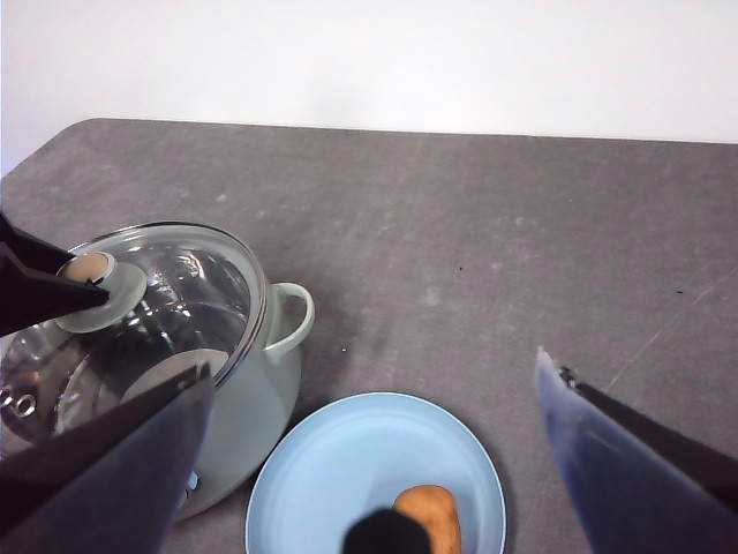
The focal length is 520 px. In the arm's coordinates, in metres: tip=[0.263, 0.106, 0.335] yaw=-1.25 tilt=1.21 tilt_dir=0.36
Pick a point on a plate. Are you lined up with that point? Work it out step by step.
Plate: pixel (346, 461)
Going straight down, the gripper lands: below the image
Gap right in the image ≈ -0.054 m
Gap up in the image ≈ 0.148 m
Image right, in the arm's axes = (cos(yaw), sin(yaw)) = (cos(-1.25), sin(-1.25)) = (0.315, -0.949)
Image up, in the arm's axes = (-sin(yaw), cos(yaw)) = (0.949, 0.315)
Move = gap right · image right + gap up · image up = -0.054 · (0.315, -0.949) + 0.148 · (0.949, 0.315) = (0.123, 0.098) m
Goal = tip + move = (0.263, 0.106) + (0.123, 0.098) = (0.386, 0.204) m
Length of the move = √(0.123² + 0.098²) = 0.157 m
Lined up (within 0.02 m)? 0.157 ≥ 0.02, so no
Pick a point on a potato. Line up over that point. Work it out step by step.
Potato: pixel (429, 516)
Going straight down, the gripper lands: below the image
Gap right in the image ≈ 0.014 m
Gap up in the image ≈ 0.077 m
Image right, in the arm's axes = (cos(yaw), sin(yaw)) = (cos(-1.25), sin(-1.25)) = (0.315, -0.949)
Image up, in the arm's axes = (-sin(yaw), cos(yaw)) = (0.949, 0.315)
Move = gap right · image right + gap up · image up = 0.014 · (0.315, -0.949) + 0.077 · (0.949, 0.315) = (0.077, 0.011) m
Goal = tip + move = (0.263, 0.106) + (0.077, 0.011) = (0.340, 0.117) m
Length of the move = √(0.077² + 0.011²) = 0.078 m
Lined up to begin with (within 0.02 m)? 0.078 ≥ 0.02, so no
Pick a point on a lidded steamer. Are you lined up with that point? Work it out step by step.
Lidded steamer: pixel (260, 405)
Going straight down, the gripper lands: below the image
Gap right in the image ≈ -0.114 m
Gap up in the image ≈ 0.157 m
Image right, in the arm's axes = (cos(yaw), sin(yaw)) = (cos(-1.25), sin(-1.25)) = (0.315, -0.949)
Image up, in the arm's axes = (-sin(yaw), cos(yaw)) = (0.949, 0.315)
Move = gap right · image right + gap up · image up = -0.114 · (0.315, -0.949) + 0.157 · (0.949, 0.315) = (0.113, 0.158) m
Goal = tip + move = (0.263, 0.106) + (0.113, 0.158) = (0.376, 0.264) m
Length of the move = √(0.113² + 0.158²) = 0.194 m
Lined up (within 0.02 m)? 0.194 ≥ 0.02, so no
